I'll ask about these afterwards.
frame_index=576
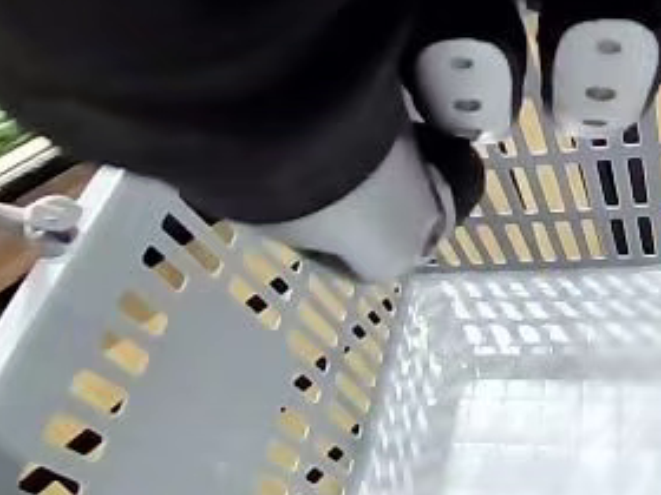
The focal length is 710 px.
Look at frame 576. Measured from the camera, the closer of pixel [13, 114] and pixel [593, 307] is pixel [13, 114].
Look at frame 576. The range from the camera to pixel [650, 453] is 12.9 in.
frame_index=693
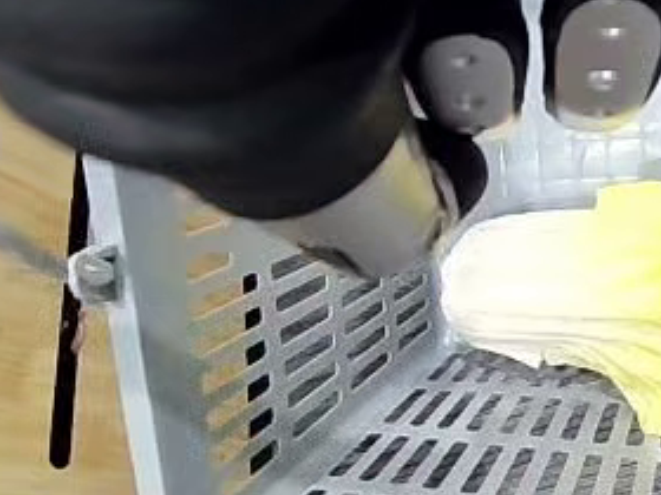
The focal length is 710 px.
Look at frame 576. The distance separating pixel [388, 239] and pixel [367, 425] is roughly 11.6 in.
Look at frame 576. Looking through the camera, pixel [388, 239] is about 3.8 in away.
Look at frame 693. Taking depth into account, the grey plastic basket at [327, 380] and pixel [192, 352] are 3.3 in apart.
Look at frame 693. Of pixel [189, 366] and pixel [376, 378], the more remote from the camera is pixel [376, 378].
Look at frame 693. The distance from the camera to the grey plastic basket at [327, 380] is 13.6 in.
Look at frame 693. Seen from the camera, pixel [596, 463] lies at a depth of 11.7 in.
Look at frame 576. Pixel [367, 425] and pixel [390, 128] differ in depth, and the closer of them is pixel [390, 128].
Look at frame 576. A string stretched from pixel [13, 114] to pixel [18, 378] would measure 6.3 in.
